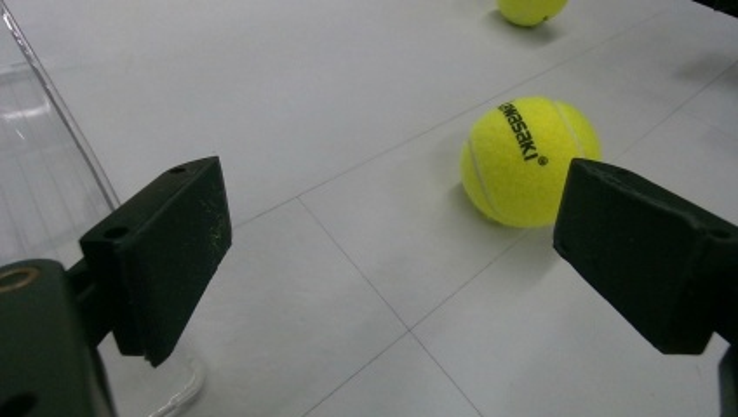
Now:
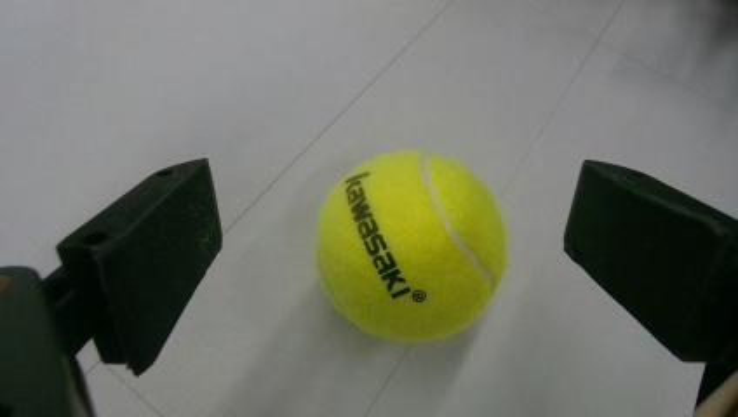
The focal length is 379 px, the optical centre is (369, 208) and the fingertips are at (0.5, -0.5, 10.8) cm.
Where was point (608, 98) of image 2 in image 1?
[686, 144]
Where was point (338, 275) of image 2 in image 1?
[487, 149]
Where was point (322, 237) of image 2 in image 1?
[478, 131]
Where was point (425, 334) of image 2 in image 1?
[539, 200]
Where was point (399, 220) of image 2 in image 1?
[538, 115]
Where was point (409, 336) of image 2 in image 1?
[527, 201]
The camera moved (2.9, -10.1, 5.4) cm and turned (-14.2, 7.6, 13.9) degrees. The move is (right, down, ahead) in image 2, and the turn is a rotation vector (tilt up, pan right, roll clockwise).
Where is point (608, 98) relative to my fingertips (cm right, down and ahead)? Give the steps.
In image 1: (686, 144)
Lens distortion: small
With the camera's turn undone = (686, 144) rotated by (14.2, -7.6, -13.9) degrees = (599, -18)
Parallax in y = -18 − 98 = -116 px
Pixels from centre = -18 − 208 = -226 px
Depth = (focal length × move down − pixels from centre × move ahead) ÷ parallax = (379 × (-10.1) − (-226) × 5.4) ÷ (-116) = (-3827.9 − (-1220.4)) ÷ (-116) = -2607.5 ÷ (-116) = 22.5 cm
Right of the camera ≈ 14.4 cm
Down from the camera ≈ -6.7 cm
Offset = (right, down, depth) − fingertips = (14.4, -6.7, 22.5) − (0.5, -0.5, 10.8) = (13.9, -6.2, 11.7) cm
Between the fingers? no
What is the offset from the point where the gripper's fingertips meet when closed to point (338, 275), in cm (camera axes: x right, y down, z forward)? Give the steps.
In image 1: (487, 149)
Lens distortion: small
With the camera's turn undone = (487, 149) rotated by (14.2, -7.6, -13.9) degrees = (411, 28)
Parallax in y = 28 − 275 = -247 px
Pixels from centre = 28 − 208 = -180 px
Depth = (focal length × move down − pixels from centre × move ahead) ÷ parallax = (379 × (-10.1) − (-180) × 5.4) ÷ (-247) = (-3827.9 − (-972)) ÷ (-247) = -2855.9 ÷ (-247) = 11.6 cm
Right of the camera = (x − centre x) × depth ÷ focal length = (338 − 369) × 11.6 ÷ 379 = -0.9 cm
Down from the camera = (y − centre y) × depth ÷ focal length = (275 − 208) × 11.6 ÷ 379 = 2.1 cm
Offset = (right, down, depth) − fingertips = (-0.9, 2.1, 11.6) − (0.5, -0.5, 10.8) = (-1.4, 2.6, 0.8) cm
Between the fingers? no
